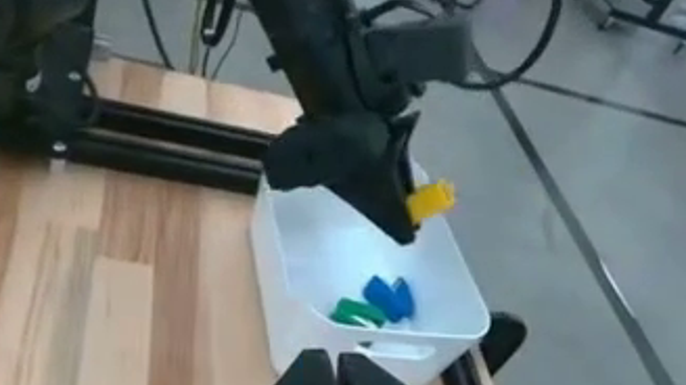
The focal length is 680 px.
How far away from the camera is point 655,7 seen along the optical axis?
4.598m

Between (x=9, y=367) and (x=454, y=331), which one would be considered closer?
(x=9, y=367)

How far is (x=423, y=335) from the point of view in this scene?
0.441 meters

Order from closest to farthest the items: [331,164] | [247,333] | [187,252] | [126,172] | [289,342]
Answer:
[331,164], [289,342], [247,333], [187,252], [126,172]

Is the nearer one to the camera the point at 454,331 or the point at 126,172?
the point at 454,331

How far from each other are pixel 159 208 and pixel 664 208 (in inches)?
111.38

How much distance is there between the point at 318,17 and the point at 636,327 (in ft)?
7.080

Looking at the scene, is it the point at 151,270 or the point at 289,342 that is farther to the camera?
the point at 151,270

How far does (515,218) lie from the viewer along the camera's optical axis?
2.500m

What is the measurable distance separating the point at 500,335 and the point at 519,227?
6.452ft

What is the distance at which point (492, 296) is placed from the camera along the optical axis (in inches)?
83.22

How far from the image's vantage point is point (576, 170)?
2939mm

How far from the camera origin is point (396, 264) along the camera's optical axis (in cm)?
58.8

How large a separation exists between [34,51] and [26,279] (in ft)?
0.576

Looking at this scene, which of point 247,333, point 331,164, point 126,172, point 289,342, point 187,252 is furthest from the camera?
point 126,172

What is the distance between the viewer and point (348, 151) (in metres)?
0.377

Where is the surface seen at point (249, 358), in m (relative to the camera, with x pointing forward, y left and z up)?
(0.471, 0.066, -0.118)

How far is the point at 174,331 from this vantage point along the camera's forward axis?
46.3 cm

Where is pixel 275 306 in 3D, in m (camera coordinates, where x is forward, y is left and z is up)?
(0.478, 0.049, -0.081)

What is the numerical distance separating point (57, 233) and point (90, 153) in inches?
3.61

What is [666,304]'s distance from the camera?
242.7 cm

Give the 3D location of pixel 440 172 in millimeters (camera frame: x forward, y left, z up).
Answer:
(2546, -343, 65)

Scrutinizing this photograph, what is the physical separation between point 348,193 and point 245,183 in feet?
0.622
